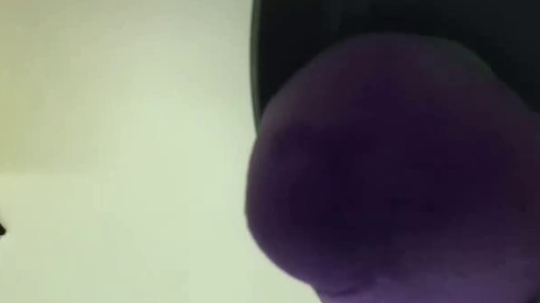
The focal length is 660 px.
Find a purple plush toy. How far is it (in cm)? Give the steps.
Pixel: (409, 210)
Edges: (321, 298), (503, 85)
Apparent size = sqrt((503 - 321)^2 + (298 - 85)^2) = 280 px
True size: about 6.1 cm
Depth = focal length * true size / apparent size = 660 * 6.1 / 280 = 14.4 cm
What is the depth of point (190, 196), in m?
0.255
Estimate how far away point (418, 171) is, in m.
0.137
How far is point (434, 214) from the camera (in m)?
0.137
